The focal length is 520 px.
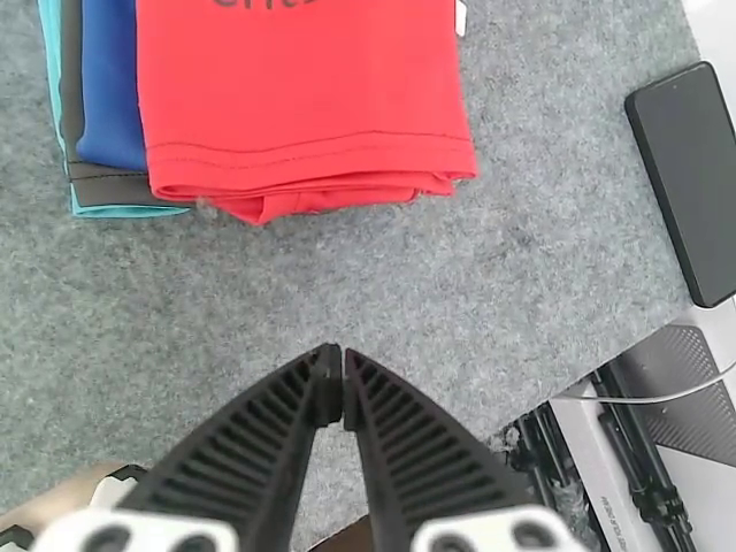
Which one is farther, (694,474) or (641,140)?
(694,474)

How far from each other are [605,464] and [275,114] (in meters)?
1.084

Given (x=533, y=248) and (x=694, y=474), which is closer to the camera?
(x=533, y=248)

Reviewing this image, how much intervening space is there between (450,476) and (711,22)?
441 millimetres

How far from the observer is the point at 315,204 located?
210 millimetres

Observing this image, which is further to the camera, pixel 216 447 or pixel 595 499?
pixel 595 499

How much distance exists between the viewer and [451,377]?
317 mm

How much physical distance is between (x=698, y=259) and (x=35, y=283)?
409 millimetres

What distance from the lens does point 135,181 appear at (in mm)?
218

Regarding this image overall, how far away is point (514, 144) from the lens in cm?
33.1

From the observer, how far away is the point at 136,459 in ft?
0.844

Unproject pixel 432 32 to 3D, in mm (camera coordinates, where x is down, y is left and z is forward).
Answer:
(-108, -24, 230)

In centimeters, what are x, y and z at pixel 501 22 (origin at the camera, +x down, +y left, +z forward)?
(-16.0, -7.8, 32.8)

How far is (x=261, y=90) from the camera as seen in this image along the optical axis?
0.202 meters

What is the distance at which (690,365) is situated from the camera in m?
0.863

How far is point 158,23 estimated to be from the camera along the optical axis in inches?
7.68

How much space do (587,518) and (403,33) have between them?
1.198m
